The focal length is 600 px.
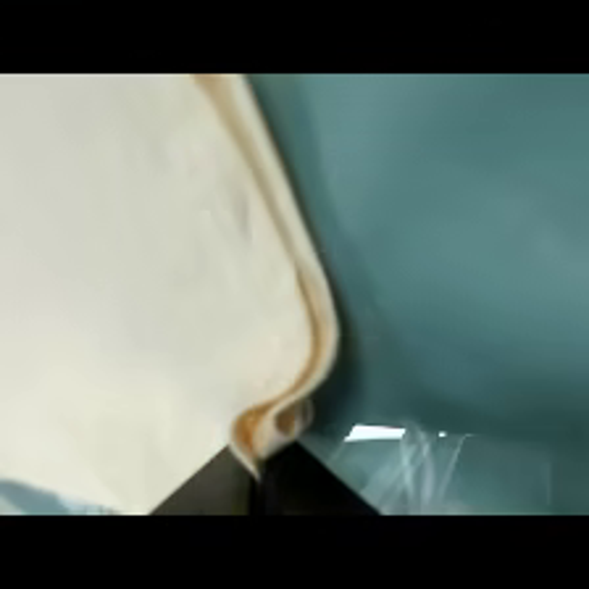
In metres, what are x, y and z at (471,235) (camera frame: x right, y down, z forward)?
(0.040, -0.017, 0.112)

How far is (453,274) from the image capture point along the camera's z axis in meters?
0.120

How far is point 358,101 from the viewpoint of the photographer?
10.9cm

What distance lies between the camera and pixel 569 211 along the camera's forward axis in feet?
0.329

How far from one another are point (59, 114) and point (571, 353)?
13.2 centimetres

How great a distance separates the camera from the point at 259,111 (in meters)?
0.125

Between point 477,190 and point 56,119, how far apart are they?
0.108 metres

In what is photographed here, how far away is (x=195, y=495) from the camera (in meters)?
0.138

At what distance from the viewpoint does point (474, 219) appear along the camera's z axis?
0.360 feet

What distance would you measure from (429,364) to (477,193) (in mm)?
44

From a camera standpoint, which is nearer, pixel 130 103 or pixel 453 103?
pixel 453 103

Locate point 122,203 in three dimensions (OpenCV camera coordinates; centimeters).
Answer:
(-3.5, -3.3, 16.0)

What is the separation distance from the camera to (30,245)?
0.198m

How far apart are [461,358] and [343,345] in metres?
0.029

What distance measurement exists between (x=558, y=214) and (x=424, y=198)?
23 millimetres

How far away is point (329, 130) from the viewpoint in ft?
0.382

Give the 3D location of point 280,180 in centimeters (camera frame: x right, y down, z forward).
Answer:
(0.5, -3.2, 13.1)

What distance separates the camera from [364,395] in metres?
0.155

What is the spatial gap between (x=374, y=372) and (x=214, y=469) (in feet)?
0.161
